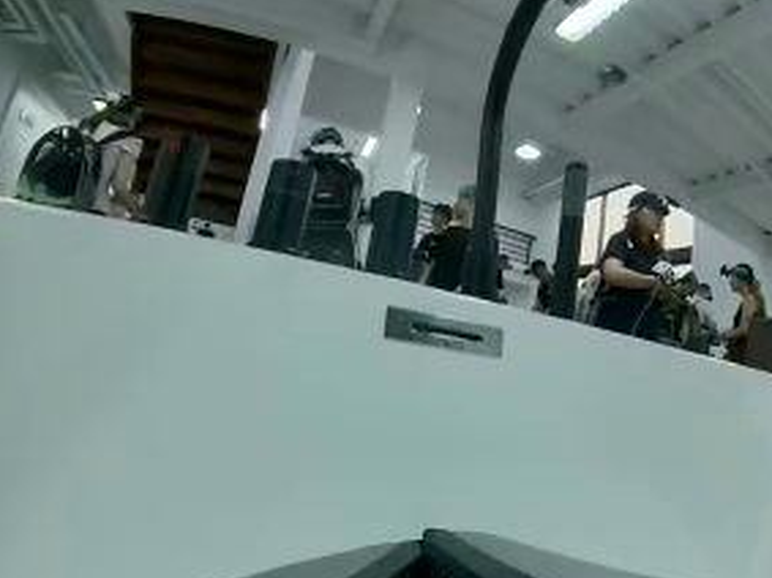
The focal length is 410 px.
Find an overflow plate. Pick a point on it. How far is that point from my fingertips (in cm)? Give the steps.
Where the fingertips would meet: at (458, 514), depth ≈ 11.0 cm
Overflow plate: at (446, 336), depth ≈ 35.0 cm
Ahead = object depth - fingertip depth = 35.0 - 11.0 = 24.0 cm
Right of the fingertips ≈ 0.6 cm
Down from the fingertips ≈ -4.4 cm
Total distance = √(ahead² + right² + down²) = √(24.0² + 0.6² + (-4.4)²) = 24.4 cm
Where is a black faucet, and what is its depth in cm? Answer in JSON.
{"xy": [489, 175], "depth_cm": 41.7}
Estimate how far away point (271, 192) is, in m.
0.323
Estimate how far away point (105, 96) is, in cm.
340.5
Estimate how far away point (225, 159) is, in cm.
370.4
